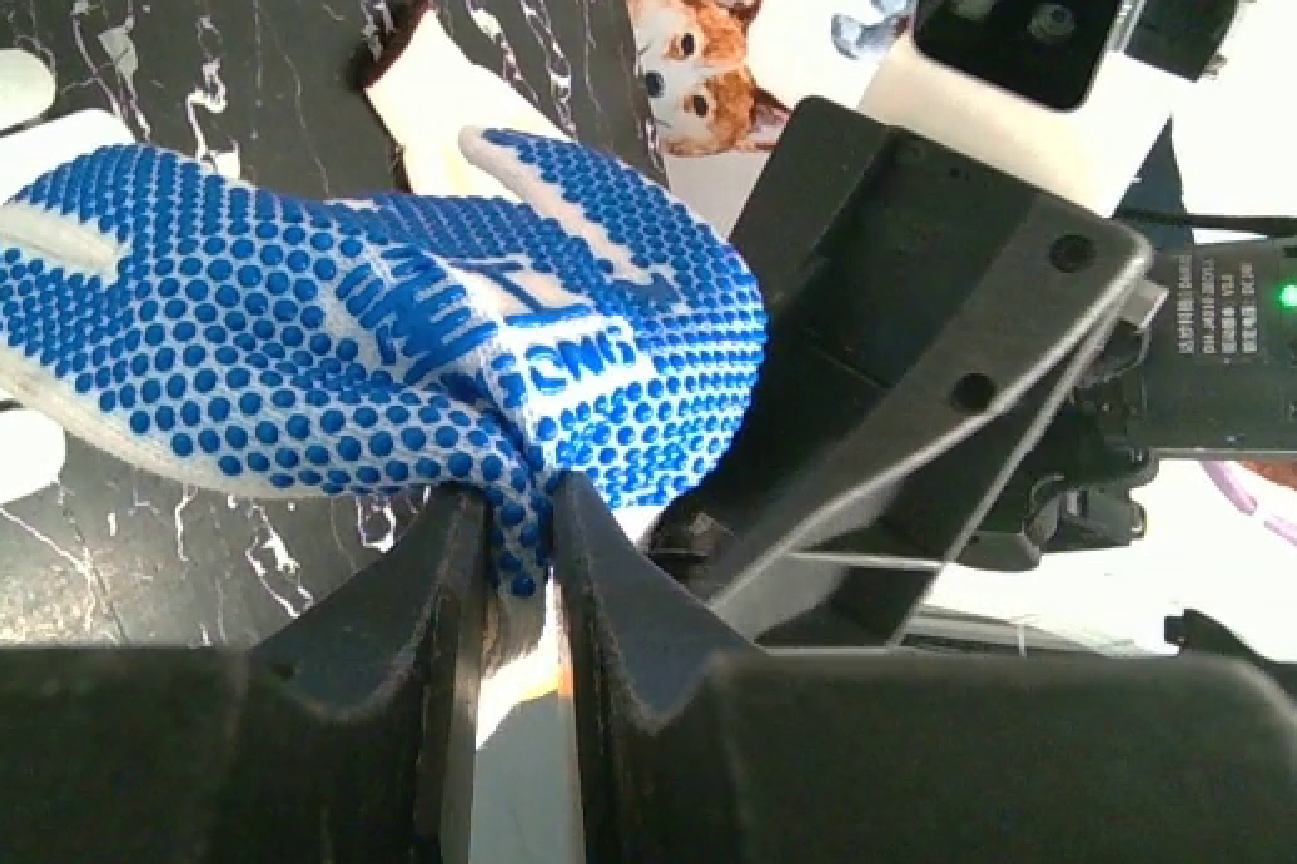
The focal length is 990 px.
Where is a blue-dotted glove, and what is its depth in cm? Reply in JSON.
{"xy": [234, 336], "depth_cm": 13.5}
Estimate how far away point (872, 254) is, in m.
0.208
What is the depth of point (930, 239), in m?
0.203
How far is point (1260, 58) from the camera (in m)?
0.578
